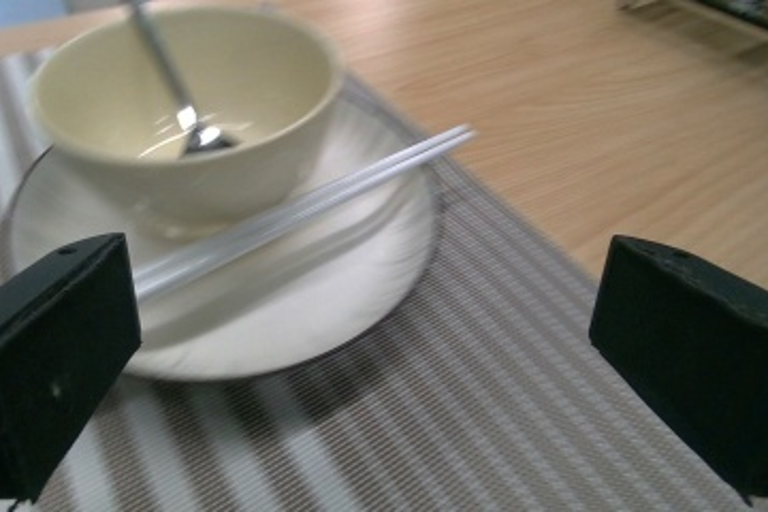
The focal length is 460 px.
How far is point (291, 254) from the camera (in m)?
0.21
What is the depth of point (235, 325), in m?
0.19
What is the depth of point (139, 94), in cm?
21.9
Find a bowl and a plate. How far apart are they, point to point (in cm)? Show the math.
Bowl: at (257, 62), depth: about 22.3 cm
Plate: at (289, 301), depth: about 19.6 cm
Gap across the image: about 11.4 cm
Depth gap = 22.3 - 19.6 = 2.7 cm
Straight-line distance = sqrt(gap across the image^2 + depth gap^2) = sqrt(11.4^2 + 2.7^2) = 11.7 cm
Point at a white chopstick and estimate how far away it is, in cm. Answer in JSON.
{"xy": [214, 250], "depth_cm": 19.5}
